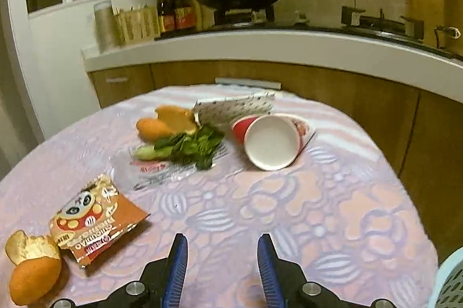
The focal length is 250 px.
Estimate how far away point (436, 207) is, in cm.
31.9
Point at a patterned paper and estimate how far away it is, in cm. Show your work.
Pixel: (232, 107)
Edges: (198, 119), (271, 109)
Apparent size = √((271 − 198)² + (119 − 109)²) = 74 px
Physical size ≈ 8.2 cm
Distance = focal length × physical size ÷ apparent size = 250 × 8.2 ÷ 74 = 27.7 cm
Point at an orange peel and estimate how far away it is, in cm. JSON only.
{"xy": [31, 267], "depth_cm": 12.4}
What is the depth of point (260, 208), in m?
0.192
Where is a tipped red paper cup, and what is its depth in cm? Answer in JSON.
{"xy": [273, 141], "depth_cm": 21.5}
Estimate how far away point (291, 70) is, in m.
0.369
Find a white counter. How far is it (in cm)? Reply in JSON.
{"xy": [305, 43], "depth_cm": 31.8}
